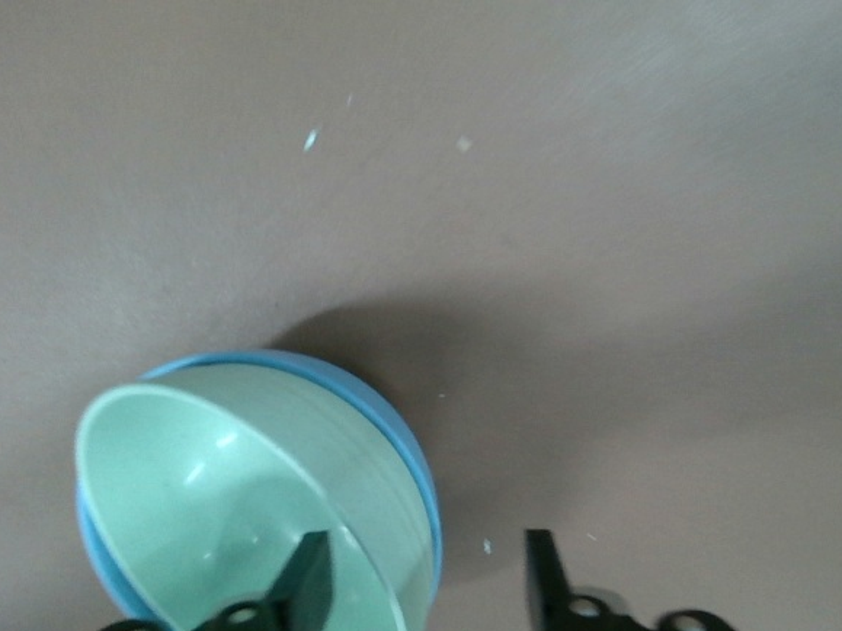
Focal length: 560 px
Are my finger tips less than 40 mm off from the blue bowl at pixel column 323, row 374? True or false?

False

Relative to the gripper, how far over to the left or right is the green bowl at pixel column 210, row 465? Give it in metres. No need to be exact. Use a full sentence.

In the left-right direction, the green bowl at pixel column 210, row 465 is displaced from the claw by 0.09 m left.

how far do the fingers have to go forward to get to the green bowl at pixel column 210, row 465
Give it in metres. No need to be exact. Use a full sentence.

Only counting the approach direction, the green bowl at pixel column 210, row 465 is forward of the fingertip plane by 0.06 m.

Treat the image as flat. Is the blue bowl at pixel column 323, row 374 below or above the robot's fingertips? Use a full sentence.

In the image, the blue bowl at pixel column 323, row 374 is above the robot's fingertips.

